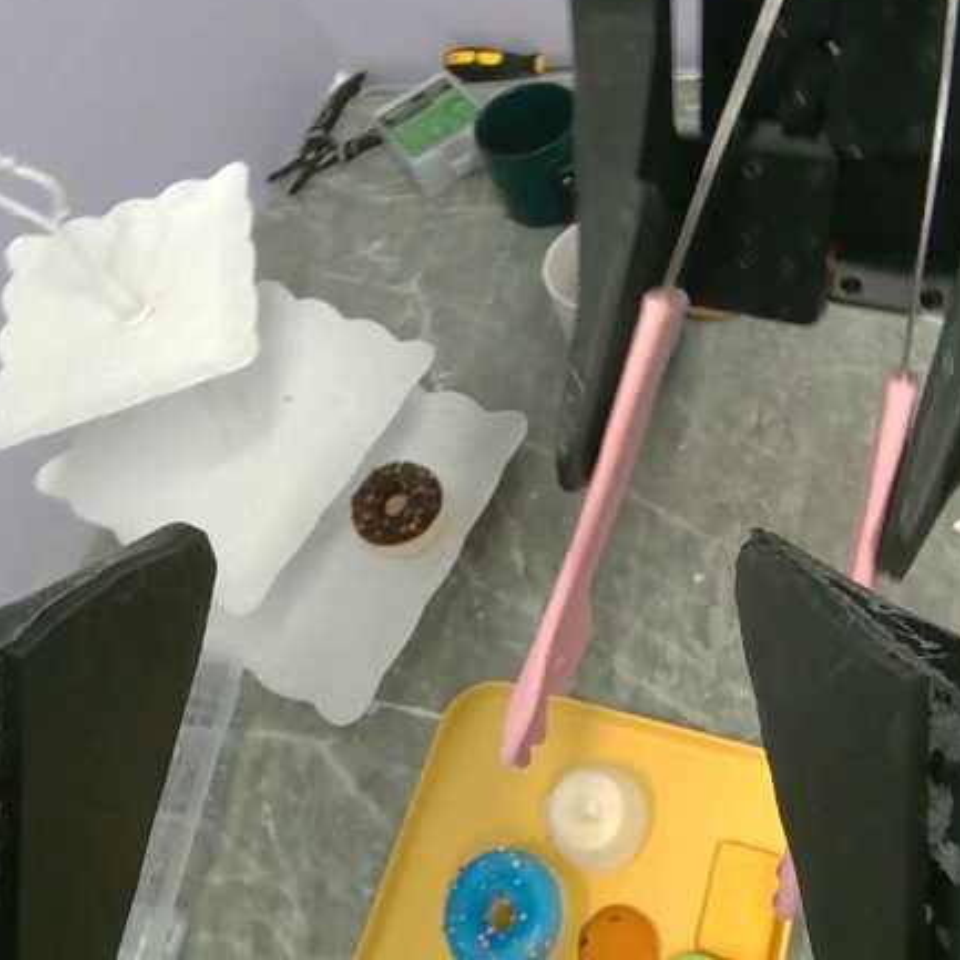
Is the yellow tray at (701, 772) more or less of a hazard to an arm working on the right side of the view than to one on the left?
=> more
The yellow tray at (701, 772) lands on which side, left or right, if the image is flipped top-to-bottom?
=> right
